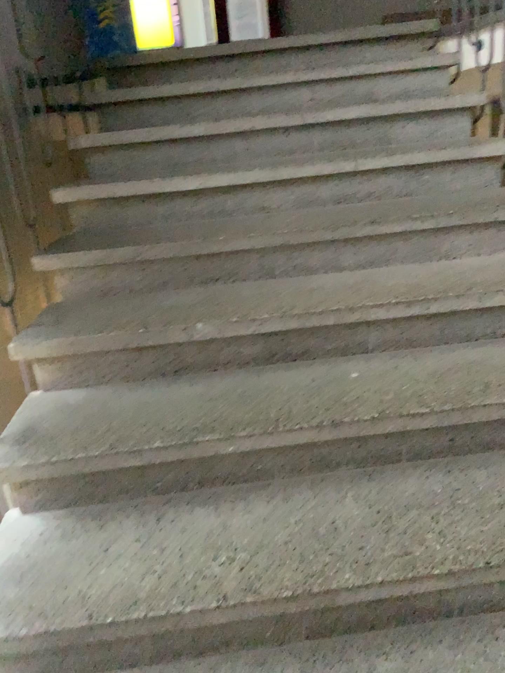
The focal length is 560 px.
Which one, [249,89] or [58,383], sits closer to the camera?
[58,383]

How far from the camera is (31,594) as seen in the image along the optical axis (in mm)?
1086

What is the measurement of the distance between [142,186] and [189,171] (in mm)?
220

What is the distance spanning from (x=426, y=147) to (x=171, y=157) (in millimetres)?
962

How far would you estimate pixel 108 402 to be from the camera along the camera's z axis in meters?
1.45

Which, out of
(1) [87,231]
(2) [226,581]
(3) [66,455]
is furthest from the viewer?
(1) [87,231]

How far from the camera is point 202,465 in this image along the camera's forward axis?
1.30 metres

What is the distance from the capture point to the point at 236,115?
92.6 inches

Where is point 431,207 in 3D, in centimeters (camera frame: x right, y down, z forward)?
(61, -41, 190)

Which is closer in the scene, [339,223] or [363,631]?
[363,631]

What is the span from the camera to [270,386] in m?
1.46

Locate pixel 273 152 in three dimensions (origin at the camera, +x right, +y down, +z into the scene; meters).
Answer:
(0.08, -0.66, 2.10)

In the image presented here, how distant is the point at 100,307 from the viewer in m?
1.67

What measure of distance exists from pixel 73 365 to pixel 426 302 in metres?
0.98

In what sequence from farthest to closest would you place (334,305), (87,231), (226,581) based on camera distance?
(87,231) → (334,305) → (226,581)

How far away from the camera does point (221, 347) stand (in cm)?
154

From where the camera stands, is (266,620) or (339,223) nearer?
(266,620)

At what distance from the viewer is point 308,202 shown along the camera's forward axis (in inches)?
75.8

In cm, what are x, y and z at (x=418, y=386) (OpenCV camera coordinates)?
(41, 14, 137)

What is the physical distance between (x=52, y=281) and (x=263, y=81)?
4.41 feet

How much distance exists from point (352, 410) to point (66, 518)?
71cm

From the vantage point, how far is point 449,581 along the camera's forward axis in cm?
105

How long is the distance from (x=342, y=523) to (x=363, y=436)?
0.21 meters
